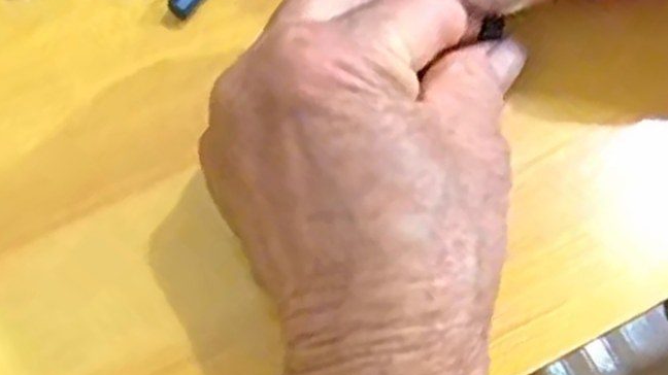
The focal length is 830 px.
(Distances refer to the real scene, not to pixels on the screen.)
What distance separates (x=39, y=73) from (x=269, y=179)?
108 mm

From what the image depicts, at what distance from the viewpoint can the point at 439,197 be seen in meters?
0.18

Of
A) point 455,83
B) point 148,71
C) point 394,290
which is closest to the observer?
point 394,290

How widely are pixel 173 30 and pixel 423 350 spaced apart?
14.2 centimetres

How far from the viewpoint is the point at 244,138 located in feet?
0.65

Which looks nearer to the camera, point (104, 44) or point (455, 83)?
point (455, 83)

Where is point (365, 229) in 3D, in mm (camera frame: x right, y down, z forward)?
(7, 9, 181)

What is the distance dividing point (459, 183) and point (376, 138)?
2.3 centimetres

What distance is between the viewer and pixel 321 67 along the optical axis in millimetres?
185

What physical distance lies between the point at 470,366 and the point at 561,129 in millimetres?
104

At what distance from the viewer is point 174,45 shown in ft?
0.87

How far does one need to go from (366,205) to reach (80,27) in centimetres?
13.5

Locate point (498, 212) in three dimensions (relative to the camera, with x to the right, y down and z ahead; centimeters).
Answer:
(4.0, 0.6, 20.0)

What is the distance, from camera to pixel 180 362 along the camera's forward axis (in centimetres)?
22.8

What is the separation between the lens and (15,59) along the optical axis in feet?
0.86

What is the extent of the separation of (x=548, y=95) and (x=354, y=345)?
11.9 cm

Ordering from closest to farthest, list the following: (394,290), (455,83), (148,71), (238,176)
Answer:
(394,290) → (238,176) → (455,83) → (148,71)

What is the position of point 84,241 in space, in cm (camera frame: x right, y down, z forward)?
(-7.3, 1.6, 24.0)

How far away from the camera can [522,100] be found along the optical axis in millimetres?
257

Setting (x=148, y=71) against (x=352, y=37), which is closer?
(x=352, y=37)

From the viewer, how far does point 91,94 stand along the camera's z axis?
0.849ft

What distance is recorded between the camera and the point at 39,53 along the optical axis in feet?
0.87

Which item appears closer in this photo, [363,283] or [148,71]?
[363,283]
